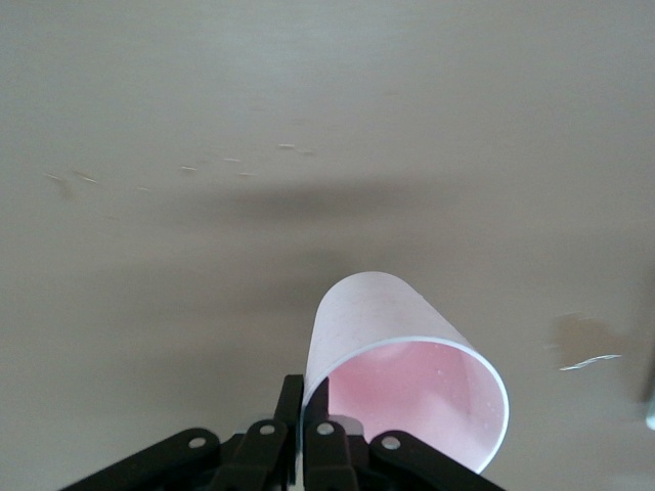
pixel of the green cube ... Can't see any green cube.
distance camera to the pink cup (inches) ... 9
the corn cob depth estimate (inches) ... Not in frame.
